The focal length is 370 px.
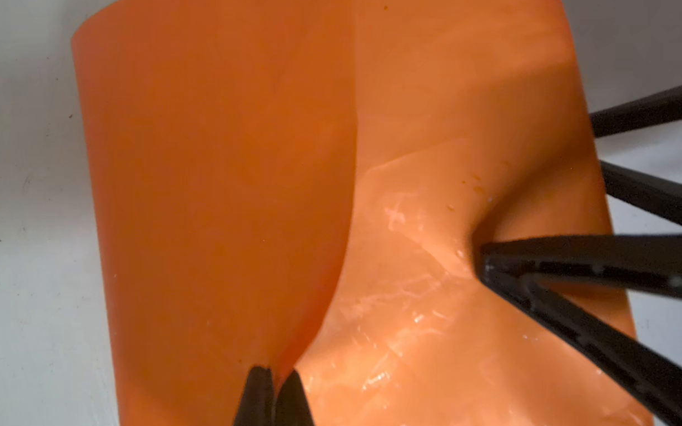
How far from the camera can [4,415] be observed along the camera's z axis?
0.179m

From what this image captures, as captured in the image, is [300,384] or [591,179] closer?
[300,384]

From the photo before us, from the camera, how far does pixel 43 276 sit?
0.572 feet

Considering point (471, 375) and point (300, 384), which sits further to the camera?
point (471, 375)

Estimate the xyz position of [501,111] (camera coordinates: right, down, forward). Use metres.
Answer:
(0.049, -0.031, 0.126)

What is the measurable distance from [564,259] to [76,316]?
216 millimetres

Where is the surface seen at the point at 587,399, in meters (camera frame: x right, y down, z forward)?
(0.080, 0.058, 0.147)

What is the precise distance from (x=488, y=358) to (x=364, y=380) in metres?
0.043

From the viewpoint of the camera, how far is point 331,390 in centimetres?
13.1

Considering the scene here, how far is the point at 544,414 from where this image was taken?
0.146 metres

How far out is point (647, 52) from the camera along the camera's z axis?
232mm

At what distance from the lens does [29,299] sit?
174 millimetres

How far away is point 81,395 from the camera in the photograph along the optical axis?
0.613ft

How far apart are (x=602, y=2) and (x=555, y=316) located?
0.611 ft

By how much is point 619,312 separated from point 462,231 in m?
0.054

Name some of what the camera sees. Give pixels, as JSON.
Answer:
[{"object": "paper", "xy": [234, 136]}]

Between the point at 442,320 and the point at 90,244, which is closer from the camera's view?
the point at 442,320

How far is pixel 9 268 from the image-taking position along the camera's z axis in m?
0.170
